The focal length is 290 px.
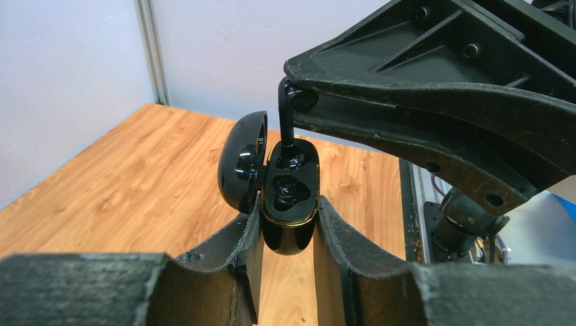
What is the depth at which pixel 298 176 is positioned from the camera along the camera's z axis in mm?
121

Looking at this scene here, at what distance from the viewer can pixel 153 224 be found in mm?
518

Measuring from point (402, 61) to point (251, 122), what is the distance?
0.227ft

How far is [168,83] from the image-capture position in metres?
0.844

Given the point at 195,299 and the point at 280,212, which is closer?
the point at 195,299

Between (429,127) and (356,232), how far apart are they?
0.228 feet

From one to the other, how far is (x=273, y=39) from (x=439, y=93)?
2.172 ft

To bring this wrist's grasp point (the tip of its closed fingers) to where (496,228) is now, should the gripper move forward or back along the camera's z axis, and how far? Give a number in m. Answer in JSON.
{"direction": "forward", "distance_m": 0.306}

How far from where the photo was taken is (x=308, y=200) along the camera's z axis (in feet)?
0.371

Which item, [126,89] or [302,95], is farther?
[126,89]

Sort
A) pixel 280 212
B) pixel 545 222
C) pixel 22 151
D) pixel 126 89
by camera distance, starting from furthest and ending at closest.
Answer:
1. pixel 126 89
2. pixel 545 222
3. pixel 22 151
4. pixel 280 212

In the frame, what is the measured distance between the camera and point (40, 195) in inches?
21.22

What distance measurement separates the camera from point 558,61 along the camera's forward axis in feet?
0.378

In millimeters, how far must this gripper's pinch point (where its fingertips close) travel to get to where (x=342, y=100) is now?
55

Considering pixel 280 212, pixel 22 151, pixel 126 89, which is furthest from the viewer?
pixel 126 89

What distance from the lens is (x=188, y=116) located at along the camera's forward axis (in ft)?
2.603

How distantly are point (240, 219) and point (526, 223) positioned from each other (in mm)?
729

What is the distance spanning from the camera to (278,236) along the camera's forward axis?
0.362ft

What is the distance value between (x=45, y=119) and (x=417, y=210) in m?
0.756

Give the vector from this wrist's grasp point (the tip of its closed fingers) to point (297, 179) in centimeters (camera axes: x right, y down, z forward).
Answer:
(0.3, -1.2, -3.0)

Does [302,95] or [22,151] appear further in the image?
[22,151]

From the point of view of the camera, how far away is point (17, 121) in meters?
0.502

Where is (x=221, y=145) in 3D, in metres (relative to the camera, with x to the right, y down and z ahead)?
(-0.173, -0.049, 0.710)

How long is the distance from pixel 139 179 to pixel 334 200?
402mm

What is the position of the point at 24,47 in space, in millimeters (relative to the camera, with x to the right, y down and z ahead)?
(-452, -199, 488)

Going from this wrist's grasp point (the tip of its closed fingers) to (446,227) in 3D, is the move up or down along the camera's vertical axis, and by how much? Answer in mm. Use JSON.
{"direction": "down", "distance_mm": 91}

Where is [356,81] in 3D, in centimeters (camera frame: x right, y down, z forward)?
(2.5, -3.4, 11.7)
